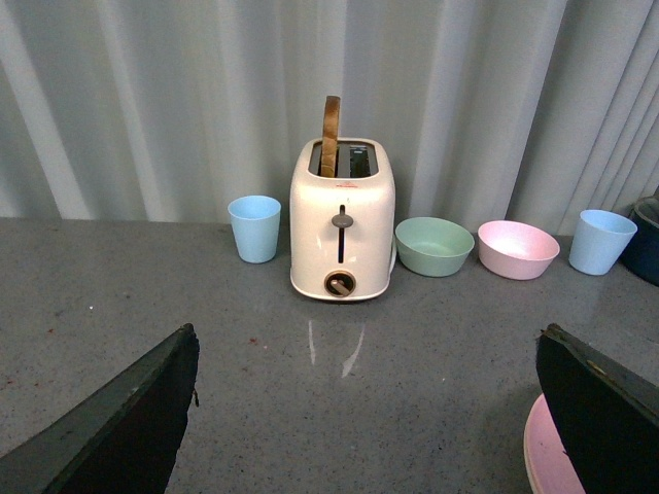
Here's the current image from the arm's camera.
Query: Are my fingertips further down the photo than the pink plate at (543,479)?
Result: no
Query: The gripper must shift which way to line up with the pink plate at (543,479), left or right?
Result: right
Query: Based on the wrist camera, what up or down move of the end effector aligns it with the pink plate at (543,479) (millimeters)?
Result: down: 262 mm
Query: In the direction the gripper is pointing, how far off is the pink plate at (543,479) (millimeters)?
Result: 121 mm
